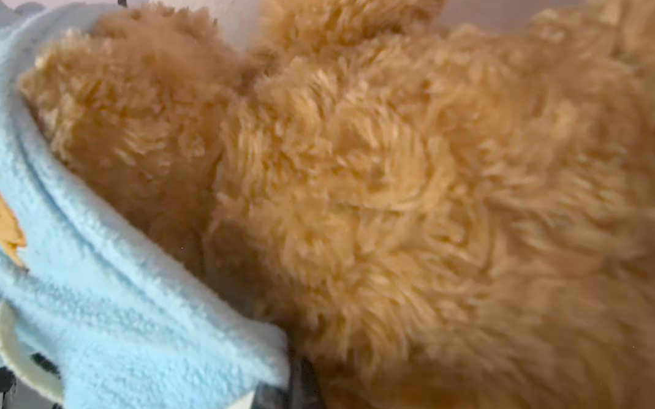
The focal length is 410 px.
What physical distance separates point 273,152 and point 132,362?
0.183 feet

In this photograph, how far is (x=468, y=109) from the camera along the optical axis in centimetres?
7.6

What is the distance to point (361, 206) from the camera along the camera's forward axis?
0.085 m

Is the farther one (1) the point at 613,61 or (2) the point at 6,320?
(2) the point at 6,320

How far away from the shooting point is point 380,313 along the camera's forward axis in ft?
0.282

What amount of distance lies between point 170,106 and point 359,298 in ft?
0.191

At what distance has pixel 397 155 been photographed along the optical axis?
0.080m

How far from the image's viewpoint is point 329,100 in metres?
0.089

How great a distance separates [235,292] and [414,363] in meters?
0.043

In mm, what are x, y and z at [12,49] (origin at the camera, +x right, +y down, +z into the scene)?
(-74, -34, 85)

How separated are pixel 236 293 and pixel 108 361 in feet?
0.110

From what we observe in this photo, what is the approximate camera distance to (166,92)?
92mm

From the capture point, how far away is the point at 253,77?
0.353 ft

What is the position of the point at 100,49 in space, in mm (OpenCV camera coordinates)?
(-52, -33, 86)

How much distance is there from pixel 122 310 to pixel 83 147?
0.034 metres

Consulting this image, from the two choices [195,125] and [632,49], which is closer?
[632,49]

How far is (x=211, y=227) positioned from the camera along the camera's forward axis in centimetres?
10.2

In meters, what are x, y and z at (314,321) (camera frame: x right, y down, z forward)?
(-0.004, 0.023, 0.092)

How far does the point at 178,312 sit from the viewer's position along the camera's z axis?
8.1 centimetres

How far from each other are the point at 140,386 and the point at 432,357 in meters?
0.066

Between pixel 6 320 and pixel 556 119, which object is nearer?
pixel 556 119
